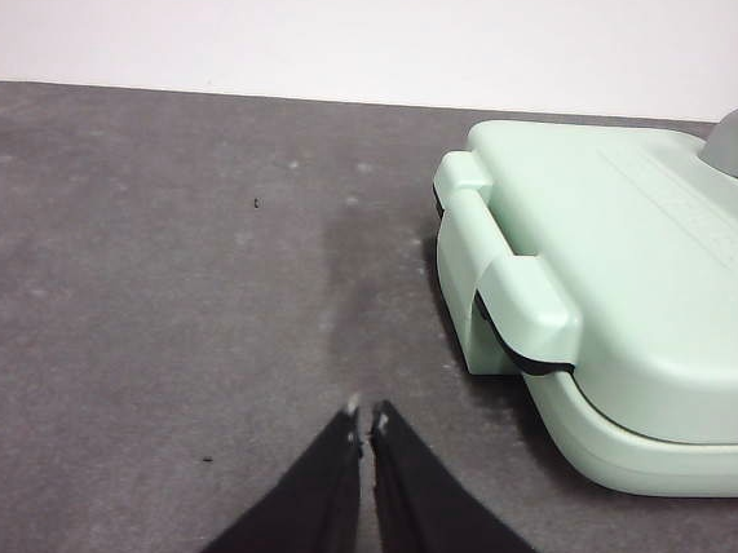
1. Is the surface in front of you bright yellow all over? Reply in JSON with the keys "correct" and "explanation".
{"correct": false, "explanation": "The surface is a mottled dark grey, not bright yellow."}
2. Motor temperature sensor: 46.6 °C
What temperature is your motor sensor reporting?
My motor temperature sensor reads 46.6 °C.
3. between the bare table at pixel x=140, y=295 and the griddle cover at pixel x=617, y=268 which is further from camera
Looking at the bare table at pixel x=140, y=295 and the griddle cover at pixel x=617, y=268, the one further back is the bare table.
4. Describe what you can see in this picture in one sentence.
A pale green, rounded, lidded object sits at the right on a mottled dark grey surface, with a white background behind it and dark gripper fingers at the bottom.
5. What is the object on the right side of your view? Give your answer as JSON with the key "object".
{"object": "a pale mint-green case-like item with rounded corners, a lid and hinge-like blocks on its left side"}
6. Tell me if the surface at x=465, y=448 is nearer to the camera than 11 cm.
no
